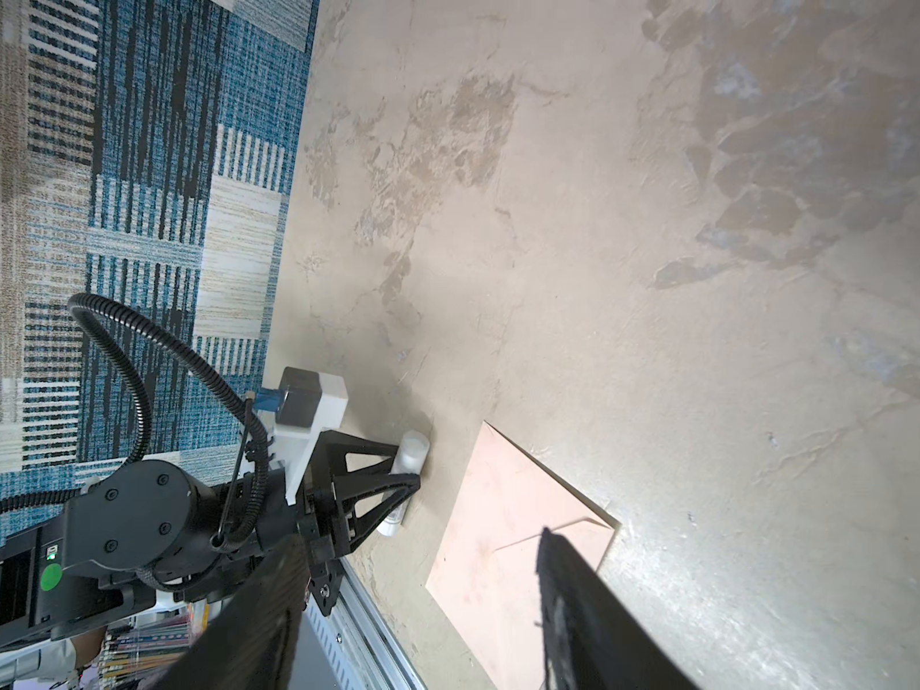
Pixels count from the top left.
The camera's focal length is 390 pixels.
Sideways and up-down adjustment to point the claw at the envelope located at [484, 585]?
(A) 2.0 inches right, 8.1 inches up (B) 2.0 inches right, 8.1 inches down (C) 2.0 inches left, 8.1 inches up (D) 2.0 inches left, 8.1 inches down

(B) 2.0 inches right, 8.1 inches down

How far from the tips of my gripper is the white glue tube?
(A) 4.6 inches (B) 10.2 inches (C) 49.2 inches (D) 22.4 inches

(B) 10.2 inches

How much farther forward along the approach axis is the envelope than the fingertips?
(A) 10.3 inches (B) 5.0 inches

(B) 5.0 inches

